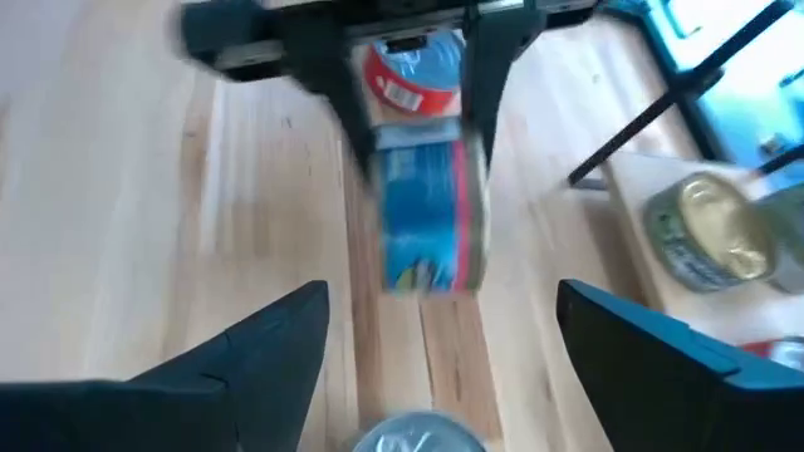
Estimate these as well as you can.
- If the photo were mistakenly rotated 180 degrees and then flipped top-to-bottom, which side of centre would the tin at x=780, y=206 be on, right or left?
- Left
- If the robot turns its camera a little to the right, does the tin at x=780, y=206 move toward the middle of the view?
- Yes
